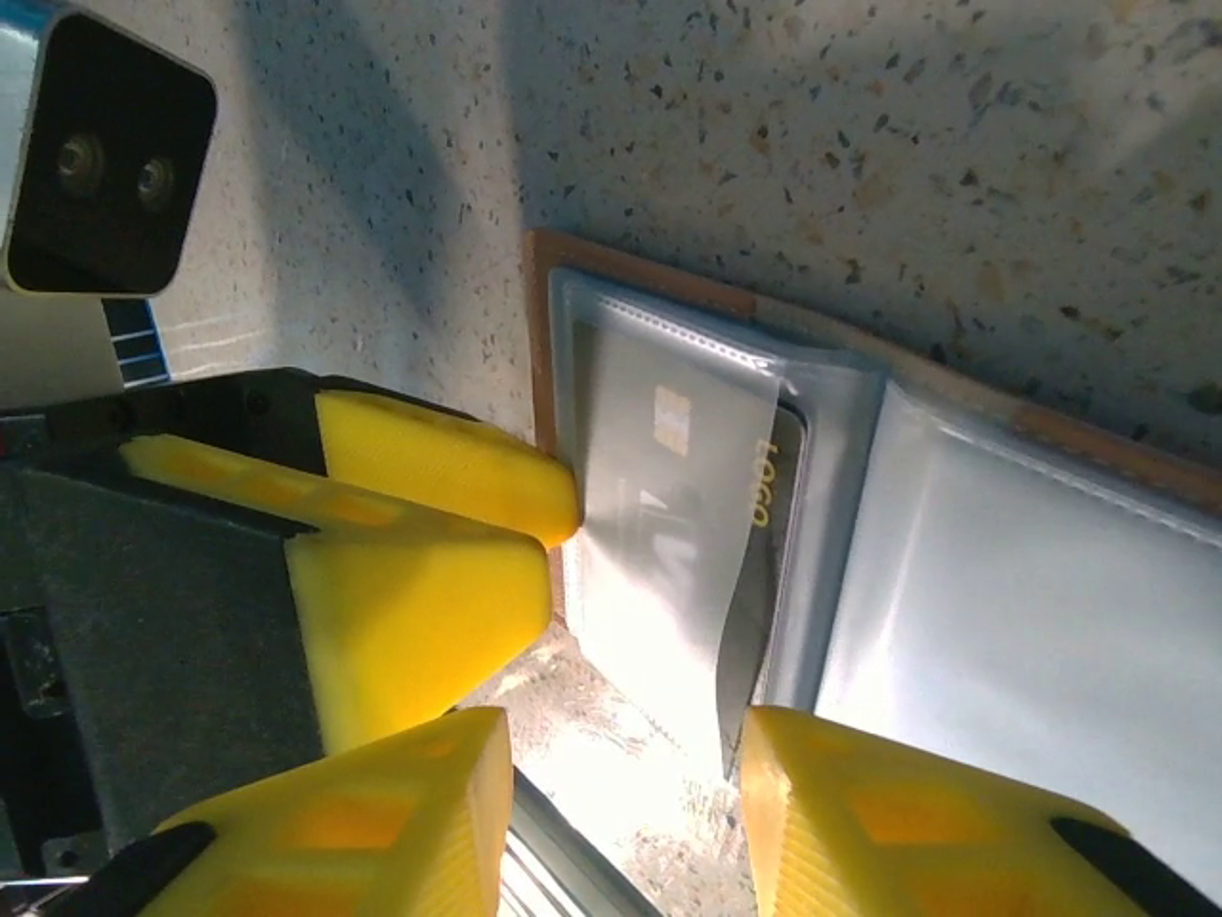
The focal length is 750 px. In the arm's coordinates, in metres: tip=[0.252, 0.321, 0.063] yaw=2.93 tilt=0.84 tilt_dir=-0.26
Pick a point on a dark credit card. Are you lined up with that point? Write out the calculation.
Dark credit card: pixel (753, 606)
Spot straight below the gripper: (821, 608)
Gap right in the image ~ -0.013 m
Gap up in the image ~ -0.006 m
Image right, in the arm's axes = (cos(yaw), sin(yaw)) = (cos(2.93), sin(2.93)) = (-0.978, 0.210)
Image up, in the arm's axes = (-sin(yaw), cos(yaw)) = (-0.210, -0.978)
Move = gap right * image right + gap up * image up = -0.013 * (-0.978, 0.210) + (-0.006) * (-0.210, -0.978) = (0.014, 0.003) m
Goal = tip + move = (0.252, 0.321) + (0.014, 0.003) = (0.266, 0.324) m
Distance to move = sqrt(0.014**2 + 0.003**2) = 0.014 m
Lined up (within 0.02 m)? 0.014 < 0.02, so yes
